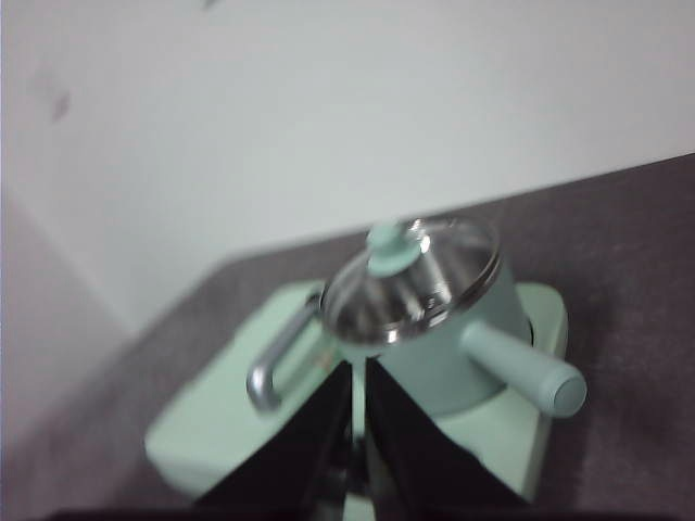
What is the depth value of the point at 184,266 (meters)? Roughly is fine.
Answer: Approximately 1.21 meters.
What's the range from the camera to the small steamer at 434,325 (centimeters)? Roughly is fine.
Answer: The camera is 33 centimeters from the small steamer at 434,325.
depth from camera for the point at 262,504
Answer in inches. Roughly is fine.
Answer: That's 3 inches.
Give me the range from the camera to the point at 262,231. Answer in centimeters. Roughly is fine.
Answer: It's 103 centimeters away.
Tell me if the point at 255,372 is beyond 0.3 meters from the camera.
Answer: Yes.
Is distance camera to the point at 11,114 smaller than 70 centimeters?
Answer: No.
